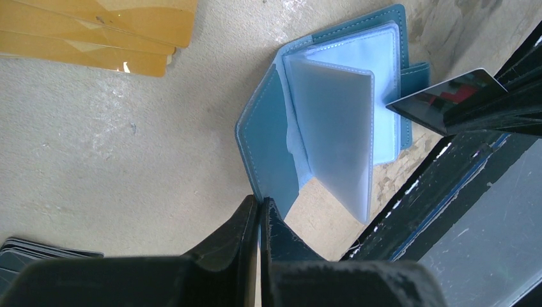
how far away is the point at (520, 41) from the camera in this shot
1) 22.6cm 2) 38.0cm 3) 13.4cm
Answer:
1)
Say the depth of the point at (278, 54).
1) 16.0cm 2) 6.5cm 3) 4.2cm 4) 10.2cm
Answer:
1)
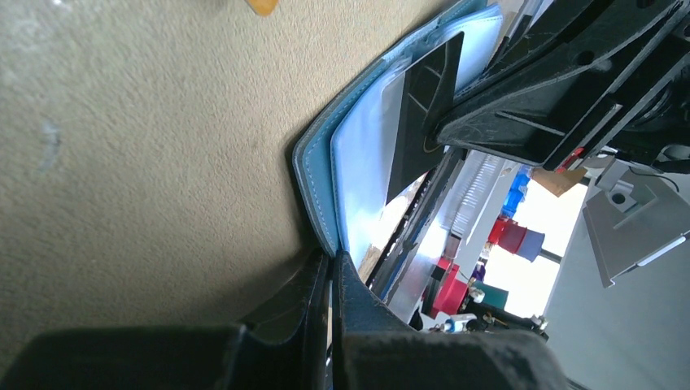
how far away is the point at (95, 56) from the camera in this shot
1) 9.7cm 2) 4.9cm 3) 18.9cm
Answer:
2)
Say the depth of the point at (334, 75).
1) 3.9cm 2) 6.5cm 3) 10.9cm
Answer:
3)
